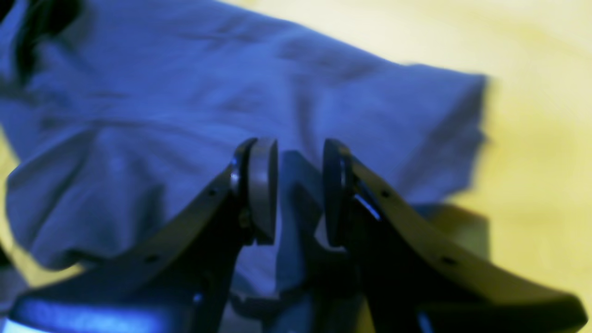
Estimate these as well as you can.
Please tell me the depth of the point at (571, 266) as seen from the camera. ~11.8 centimeters
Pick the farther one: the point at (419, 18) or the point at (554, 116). The point at (419, 18)
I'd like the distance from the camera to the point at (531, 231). ~12.4 centimeters
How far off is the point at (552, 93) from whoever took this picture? ~12.7 centimeters
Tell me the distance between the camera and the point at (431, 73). ~14.2 centimeters
